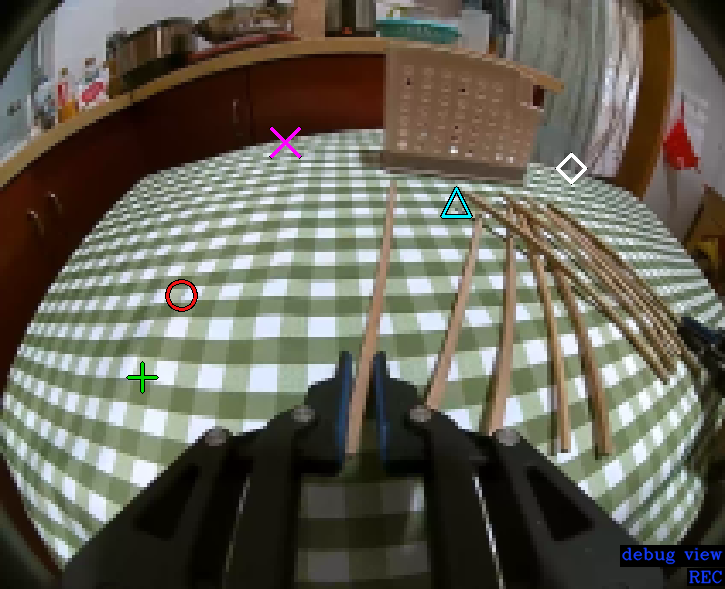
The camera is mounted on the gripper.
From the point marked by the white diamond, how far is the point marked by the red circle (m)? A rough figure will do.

approx. 1.96 m

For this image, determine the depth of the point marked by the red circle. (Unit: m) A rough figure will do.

approx. 0.16 m

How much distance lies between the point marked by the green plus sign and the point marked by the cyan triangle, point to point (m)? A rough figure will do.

approx. 0.28 m

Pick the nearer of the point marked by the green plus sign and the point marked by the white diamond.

the point marked by the green plus sign

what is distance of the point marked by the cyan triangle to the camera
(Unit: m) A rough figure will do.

approx. 0.25 m

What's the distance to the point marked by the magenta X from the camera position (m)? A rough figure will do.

approx. 0.43 m

